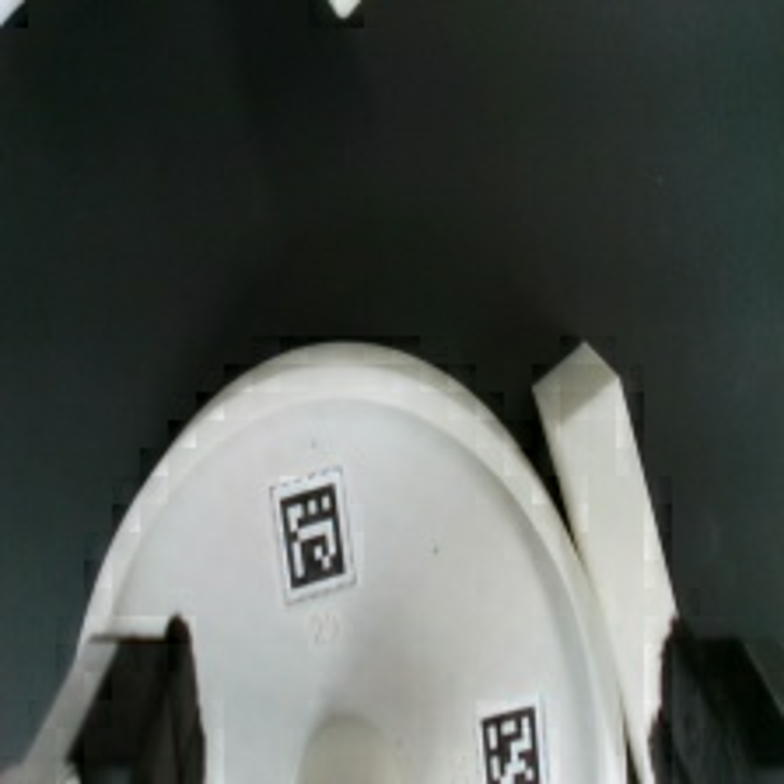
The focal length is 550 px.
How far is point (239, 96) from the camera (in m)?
0.18
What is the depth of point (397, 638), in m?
0.20
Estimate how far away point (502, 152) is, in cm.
18.8
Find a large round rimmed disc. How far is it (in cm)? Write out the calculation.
Position in the image: (344, 533)
Endpoints: (106, 563), (575, 563)
Apparent span = 575 - 106 = 469 px
True span ≈ 15.8 cm
Distance = focal length * true span / apparent span = 550 * 15.8 / 469 = 18.5 cm
